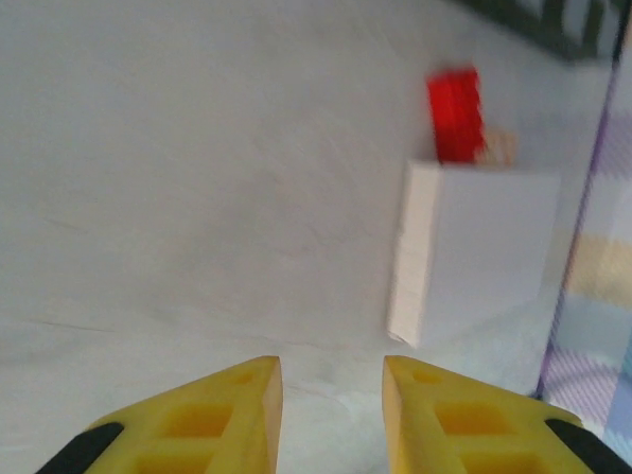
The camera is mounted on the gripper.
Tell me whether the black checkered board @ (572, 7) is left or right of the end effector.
Right

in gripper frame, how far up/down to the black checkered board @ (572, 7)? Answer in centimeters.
Up 8.1cm

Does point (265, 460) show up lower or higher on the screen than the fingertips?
Lower

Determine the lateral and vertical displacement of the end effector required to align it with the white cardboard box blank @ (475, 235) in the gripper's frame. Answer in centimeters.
Right 11.1cm, then down 7.6cm

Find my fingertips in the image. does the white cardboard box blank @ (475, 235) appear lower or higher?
Higher

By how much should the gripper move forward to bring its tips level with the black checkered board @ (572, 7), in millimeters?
292mm

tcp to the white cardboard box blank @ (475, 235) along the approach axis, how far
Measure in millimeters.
210mm

